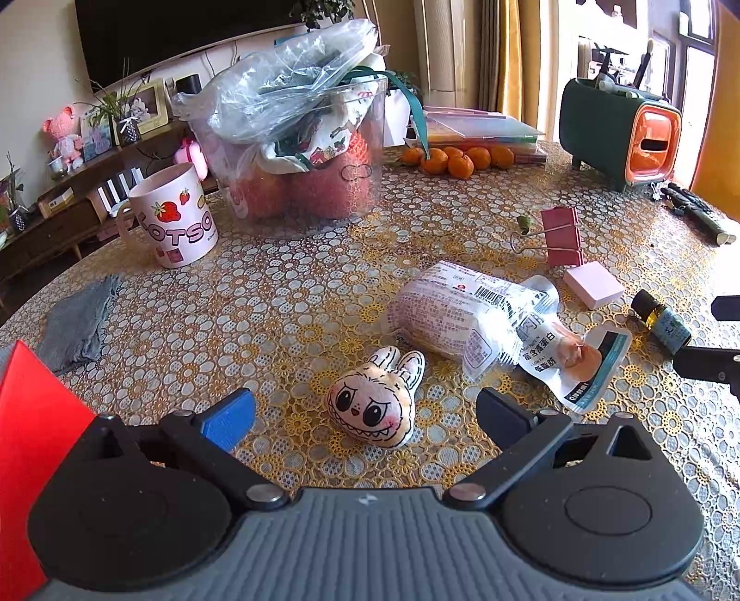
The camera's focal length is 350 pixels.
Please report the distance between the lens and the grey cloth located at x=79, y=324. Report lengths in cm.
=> 27.5 cm
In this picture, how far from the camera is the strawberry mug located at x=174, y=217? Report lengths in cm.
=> 30.1 cm
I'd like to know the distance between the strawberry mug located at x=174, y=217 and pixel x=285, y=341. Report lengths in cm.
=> 18.4 cm
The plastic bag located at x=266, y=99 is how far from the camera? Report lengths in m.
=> 0.276 m
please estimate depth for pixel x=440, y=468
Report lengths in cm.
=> 16.8 cm
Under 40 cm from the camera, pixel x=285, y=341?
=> yes
